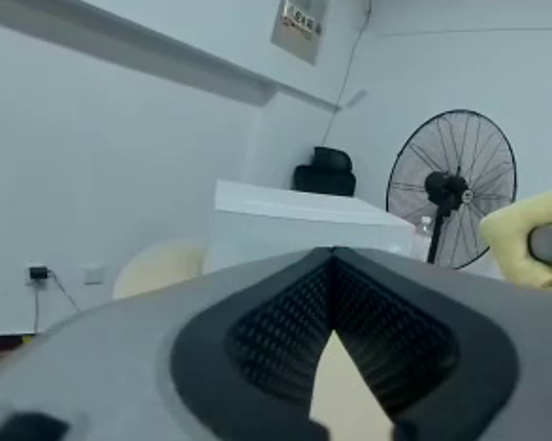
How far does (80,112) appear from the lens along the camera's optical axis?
1009mm

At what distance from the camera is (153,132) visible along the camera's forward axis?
4.136 feet

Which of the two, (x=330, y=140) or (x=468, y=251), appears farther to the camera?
(x=330, y=140)

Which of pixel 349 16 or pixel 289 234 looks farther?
pixel 349 16

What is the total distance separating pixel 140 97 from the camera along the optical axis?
1.15 metres

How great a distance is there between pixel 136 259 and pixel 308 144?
1.38m

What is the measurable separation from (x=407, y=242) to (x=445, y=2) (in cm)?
188.4

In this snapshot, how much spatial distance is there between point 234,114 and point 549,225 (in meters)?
1.56

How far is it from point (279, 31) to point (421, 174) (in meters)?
1.12

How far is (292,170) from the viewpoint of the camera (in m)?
1.87

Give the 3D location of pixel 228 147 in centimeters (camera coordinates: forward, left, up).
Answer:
(158.1, 27.2, 39.6)

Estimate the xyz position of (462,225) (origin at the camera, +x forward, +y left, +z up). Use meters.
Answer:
(1.226, -0.875, -0.075)

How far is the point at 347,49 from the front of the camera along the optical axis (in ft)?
5.90

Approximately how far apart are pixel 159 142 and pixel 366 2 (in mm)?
1939

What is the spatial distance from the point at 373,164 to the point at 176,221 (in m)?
1.36

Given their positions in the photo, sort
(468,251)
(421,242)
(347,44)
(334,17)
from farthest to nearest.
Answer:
(347,44), (334,17), (468,251), (421,242)

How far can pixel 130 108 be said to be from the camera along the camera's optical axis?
3.757 ft

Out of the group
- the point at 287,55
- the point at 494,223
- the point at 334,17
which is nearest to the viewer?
the point at 494,223

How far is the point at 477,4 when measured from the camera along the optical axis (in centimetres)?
120.5

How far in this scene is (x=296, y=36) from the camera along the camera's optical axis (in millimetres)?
1465

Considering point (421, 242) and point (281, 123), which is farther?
point (281, 123)

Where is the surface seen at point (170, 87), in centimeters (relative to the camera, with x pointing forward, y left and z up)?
(122.0, 52.0, 58.8)

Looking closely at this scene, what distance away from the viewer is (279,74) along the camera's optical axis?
4.762 ft
